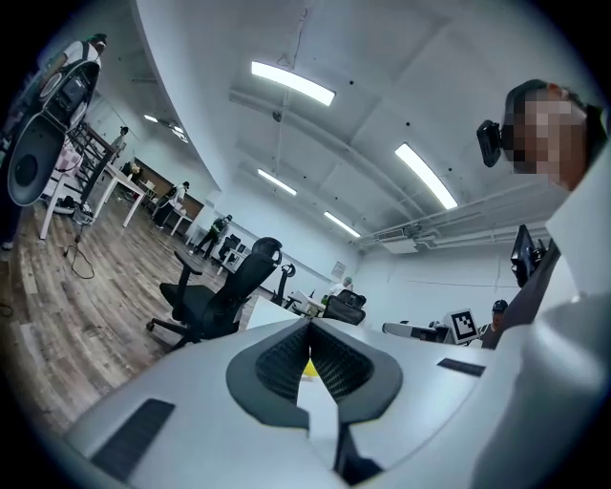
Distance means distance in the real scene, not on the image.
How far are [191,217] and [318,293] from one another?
495.0cm

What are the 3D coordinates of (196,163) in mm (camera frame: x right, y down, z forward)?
(-3917, -2914, 3953)

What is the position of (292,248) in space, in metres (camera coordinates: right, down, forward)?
(-0.482, 0.085, 4.709)

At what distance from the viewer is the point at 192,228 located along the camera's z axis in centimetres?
390.3

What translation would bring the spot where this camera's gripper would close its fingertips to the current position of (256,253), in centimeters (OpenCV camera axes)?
(-29.2, -1.2, 66.9)

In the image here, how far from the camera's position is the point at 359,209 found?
3.914 m

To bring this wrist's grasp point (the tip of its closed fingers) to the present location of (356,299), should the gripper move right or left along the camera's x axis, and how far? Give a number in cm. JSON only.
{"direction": "right", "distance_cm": 60.0}

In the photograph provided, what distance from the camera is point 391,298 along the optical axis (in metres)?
3.151

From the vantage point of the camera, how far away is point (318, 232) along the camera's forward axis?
4.993 m

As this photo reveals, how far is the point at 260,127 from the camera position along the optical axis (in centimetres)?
282.4

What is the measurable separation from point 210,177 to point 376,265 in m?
5.756

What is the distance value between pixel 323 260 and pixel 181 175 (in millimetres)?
5825

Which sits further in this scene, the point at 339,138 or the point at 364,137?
the point at 339,138

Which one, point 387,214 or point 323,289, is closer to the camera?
point 387,214

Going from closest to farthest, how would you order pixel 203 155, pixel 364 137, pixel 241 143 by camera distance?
1. pixel 364 137
2. pixel 203 155
3. pixel 241 143

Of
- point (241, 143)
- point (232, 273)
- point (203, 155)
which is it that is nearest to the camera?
point (232, 273)

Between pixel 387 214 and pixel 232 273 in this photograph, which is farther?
pixel 387 214

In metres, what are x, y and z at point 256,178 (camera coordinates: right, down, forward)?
(-1.768, -2.369, 4.598)

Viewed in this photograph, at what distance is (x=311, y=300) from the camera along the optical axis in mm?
2305

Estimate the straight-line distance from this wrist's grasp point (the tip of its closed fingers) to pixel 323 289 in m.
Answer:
4.873

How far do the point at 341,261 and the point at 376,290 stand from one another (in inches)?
64.40

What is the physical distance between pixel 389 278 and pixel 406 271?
0.500 metres

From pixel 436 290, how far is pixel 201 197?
681.0 cm

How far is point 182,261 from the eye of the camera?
2.238ft

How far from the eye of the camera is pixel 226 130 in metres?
2.807

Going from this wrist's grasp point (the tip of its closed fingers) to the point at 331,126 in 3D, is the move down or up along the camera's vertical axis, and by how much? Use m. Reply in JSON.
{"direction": "up", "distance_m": 2.291}

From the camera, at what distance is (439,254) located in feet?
8.311
